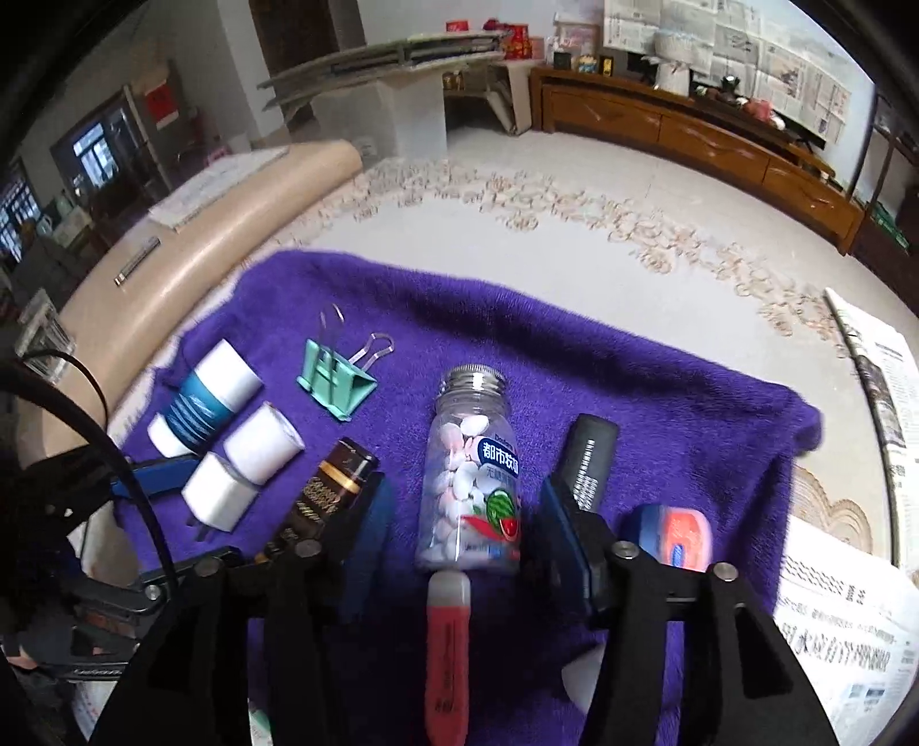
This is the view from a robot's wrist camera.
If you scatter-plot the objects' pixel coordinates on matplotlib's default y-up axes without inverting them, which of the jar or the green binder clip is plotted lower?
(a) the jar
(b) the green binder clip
(b)
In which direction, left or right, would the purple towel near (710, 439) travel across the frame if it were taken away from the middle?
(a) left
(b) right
(b)
